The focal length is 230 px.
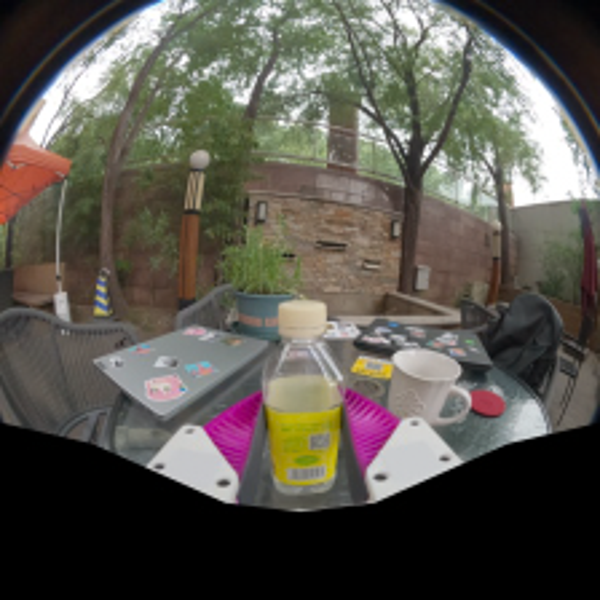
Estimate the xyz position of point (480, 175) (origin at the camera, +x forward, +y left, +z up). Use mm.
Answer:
(3644, -4279, 2941)

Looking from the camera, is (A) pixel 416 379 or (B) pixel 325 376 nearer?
(B) pixel 325 376

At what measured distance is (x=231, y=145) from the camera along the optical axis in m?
2.220

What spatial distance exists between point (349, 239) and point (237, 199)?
183.0cm

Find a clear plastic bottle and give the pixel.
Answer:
[304, 403]

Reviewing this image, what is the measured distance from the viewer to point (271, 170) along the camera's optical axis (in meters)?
3.146

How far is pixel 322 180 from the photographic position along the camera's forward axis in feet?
10.915

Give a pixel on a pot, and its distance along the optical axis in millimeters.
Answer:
(258, 314), 518 millimeters

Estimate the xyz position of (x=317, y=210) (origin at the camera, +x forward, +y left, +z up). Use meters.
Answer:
(3.332, -0.238, 1.324)

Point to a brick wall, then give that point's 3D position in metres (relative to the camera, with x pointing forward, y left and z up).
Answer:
(336, 229), at (3.438, -0.528, 1.062)

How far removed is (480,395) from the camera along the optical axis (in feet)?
0.977

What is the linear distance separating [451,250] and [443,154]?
6.916ft

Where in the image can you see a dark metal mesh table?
(368,395)

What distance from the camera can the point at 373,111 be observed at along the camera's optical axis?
3038 millimetres

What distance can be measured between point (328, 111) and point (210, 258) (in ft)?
10.568

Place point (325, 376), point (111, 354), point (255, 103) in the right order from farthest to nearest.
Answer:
point (255, 103) → point (111, 354) → point (325, 376)

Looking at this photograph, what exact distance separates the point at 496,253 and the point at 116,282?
267.28 inches

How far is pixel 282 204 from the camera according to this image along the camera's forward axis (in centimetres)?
321.4

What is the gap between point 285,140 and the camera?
3.091m

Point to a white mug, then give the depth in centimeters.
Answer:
[429, 389], 20.8 centimeters

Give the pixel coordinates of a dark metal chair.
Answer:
(49, 362)

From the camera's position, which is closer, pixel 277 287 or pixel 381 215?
pixel 277 287

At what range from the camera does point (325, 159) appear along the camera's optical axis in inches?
128.59
